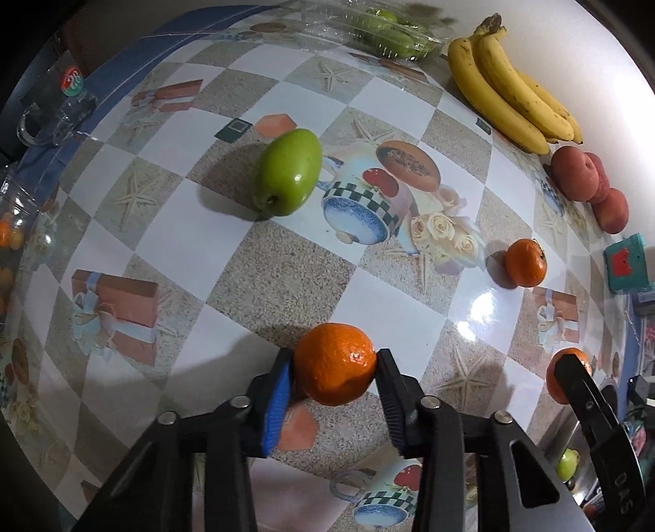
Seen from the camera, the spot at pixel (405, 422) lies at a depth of 7.0 centimeters.
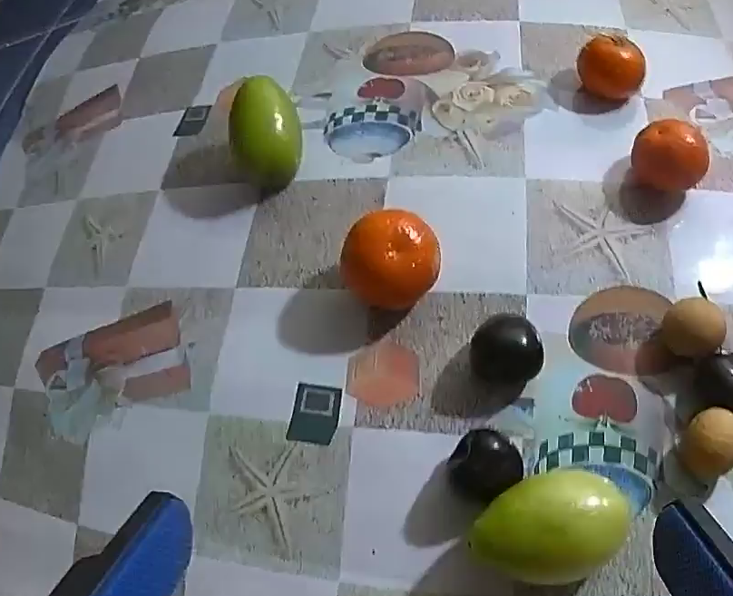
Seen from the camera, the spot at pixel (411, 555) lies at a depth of 19.3 centimeters.
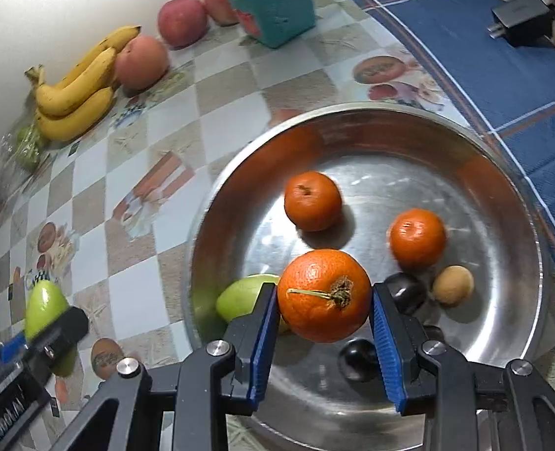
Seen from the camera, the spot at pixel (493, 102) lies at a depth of 20.3 centimeters.
